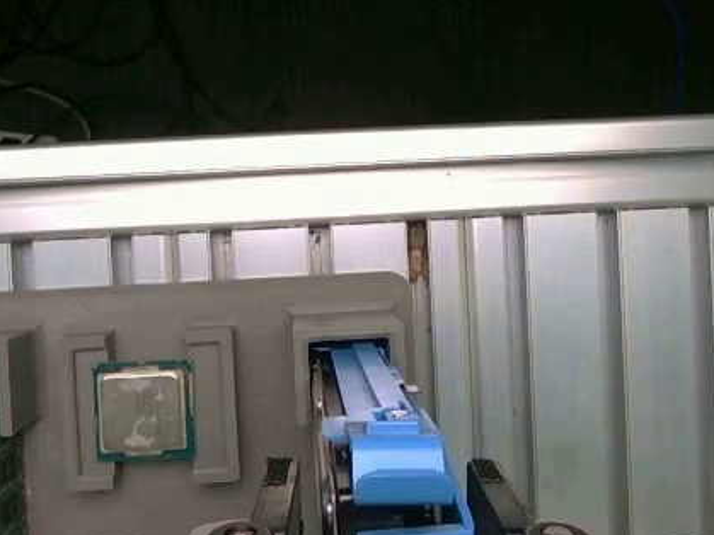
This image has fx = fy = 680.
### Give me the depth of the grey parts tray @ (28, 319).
Approximately 0.26 m

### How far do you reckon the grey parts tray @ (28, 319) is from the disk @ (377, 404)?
Approximately 0.17 m

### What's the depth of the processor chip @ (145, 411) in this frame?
Approximately 0.25 m

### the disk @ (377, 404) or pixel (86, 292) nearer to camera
The disk @ (377, 404)

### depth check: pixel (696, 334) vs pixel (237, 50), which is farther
Pixel (237, 50)

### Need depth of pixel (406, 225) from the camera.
Approximately 0.28 m

